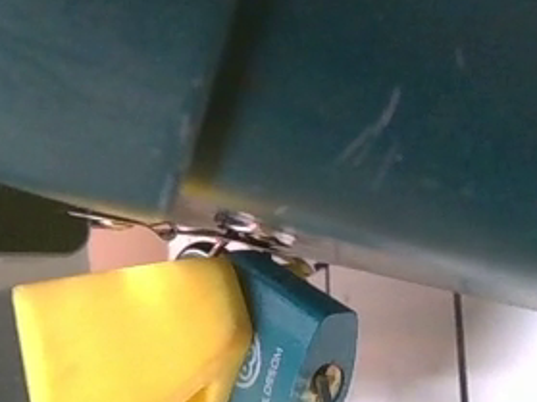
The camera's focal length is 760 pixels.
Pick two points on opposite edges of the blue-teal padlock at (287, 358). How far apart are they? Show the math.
Actual size ≈ 1.8 cm
Opposite edges: (247, 358), (353, 359)
Size in the image = √((353 − 247)² + (359 − 358)²) = 106 px
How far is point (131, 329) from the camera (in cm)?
11.6
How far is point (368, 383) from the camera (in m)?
0.261
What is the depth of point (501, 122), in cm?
6.3
